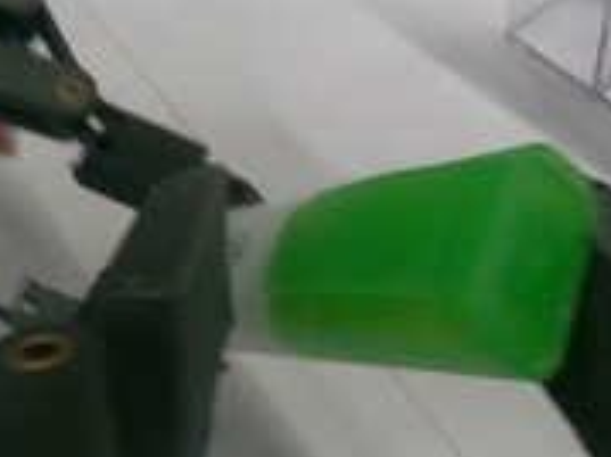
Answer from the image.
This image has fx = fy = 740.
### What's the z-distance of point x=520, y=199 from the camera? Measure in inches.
3.1 inches

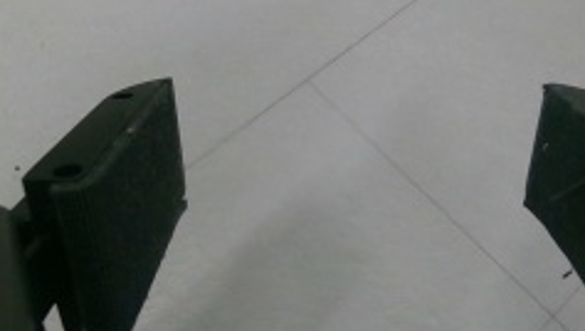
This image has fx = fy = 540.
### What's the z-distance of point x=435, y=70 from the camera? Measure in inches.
6.4 inches

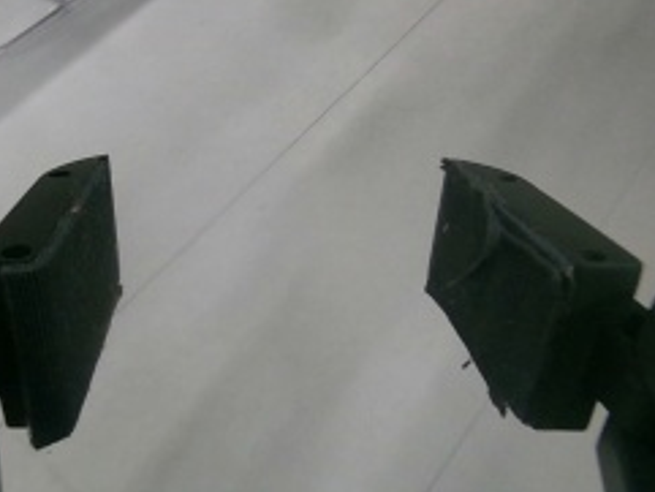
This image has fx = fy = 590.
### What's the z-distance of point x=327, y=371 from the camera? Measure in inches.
6.3 inches

